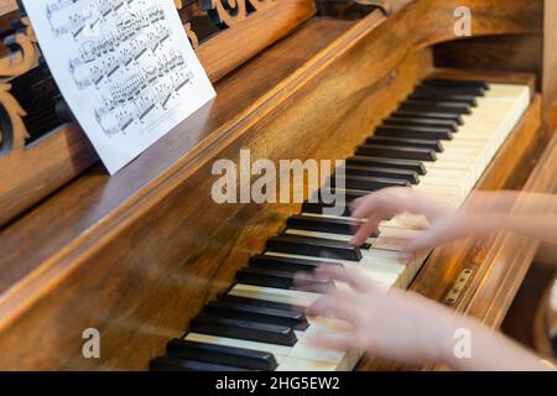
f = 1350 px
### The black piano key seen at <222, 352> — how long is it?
About 85 mm.

